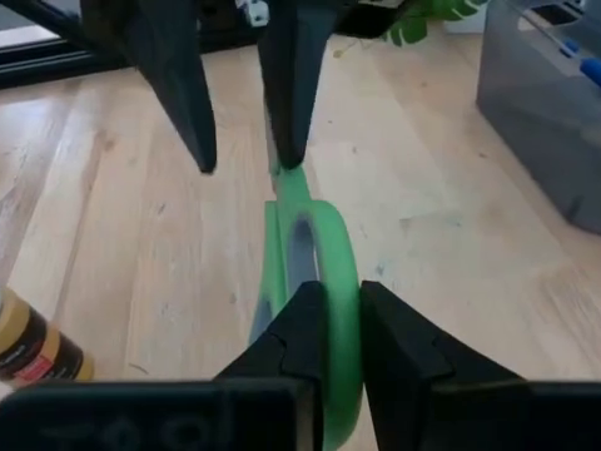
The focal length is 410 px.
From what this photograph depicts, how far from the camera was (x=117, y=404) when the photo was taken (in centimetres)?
3.4

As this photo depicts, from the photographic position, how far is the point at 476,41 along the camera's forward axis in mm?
434

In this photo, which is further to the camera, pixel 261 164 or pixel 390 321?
pixel 261 164

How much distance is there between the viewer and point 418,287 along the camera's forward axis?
252 millimetres

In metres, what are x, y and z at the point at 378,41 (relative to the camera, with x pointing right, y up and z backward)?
(0.088, 0.207, -0.453)

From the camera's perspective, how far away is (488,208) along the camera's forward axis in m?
0.287

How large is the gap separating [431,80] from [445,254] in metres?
0.212

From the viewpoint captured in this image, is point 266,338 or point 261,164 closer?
point 266,338

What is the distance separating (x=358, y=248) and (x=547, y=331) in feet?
0.394

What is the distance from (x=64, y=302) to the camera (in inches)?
10.68

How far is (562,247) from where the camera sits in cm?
26.1

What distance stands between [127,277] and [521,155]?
1.010 feet

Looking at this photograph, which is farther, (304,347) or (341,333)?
(341,333)

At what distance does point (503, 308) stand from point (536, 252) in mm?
51

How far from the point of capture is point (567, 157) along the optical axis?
267 millimetres

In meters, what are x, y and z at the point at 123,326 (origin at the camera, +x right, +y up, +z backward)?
(-0.113, -0.064, -0.255)

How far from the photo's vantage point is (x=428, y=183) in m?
0.309
